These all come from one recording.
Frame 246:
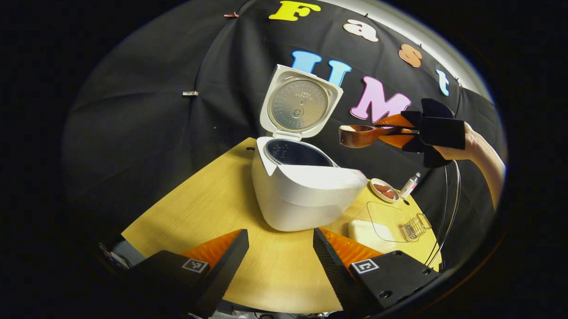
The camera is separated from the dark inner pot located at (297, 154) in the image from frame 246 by 513 mm.
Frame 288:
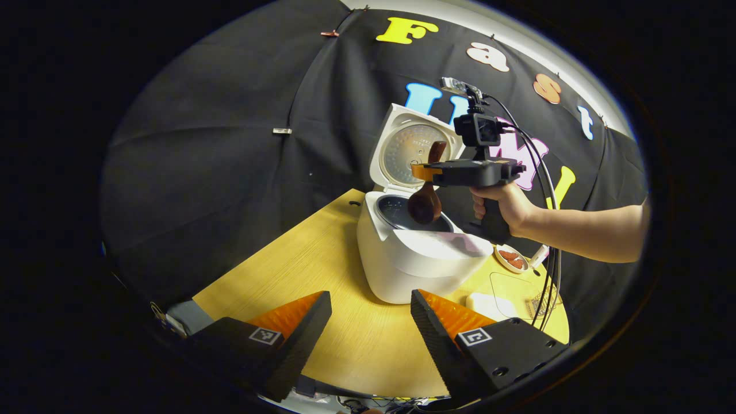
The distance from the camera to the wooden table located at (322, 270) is 379 mm.
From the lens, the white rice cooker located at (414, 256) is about 244 mm away.
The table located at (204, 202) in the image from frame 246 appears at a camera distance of 329 mm.
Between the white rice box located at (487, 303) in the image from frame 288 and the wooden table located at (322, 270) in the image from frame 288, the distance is 438 mm.
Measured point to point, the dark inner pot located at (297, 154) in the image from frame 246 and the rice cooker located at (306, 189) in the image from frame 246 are 293 mm apart.
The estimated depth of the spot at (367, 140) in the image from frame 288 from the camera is 781 mm.
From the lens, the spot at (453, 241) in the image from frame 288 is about 274 mm away.
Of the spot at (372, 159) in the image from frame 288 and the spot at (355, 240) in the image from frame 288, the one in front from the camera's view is the spot at (372, 159) in the image from frame 288.
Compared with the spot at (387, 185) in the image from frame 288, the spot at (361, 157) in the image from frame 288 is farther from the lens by 318 mm.
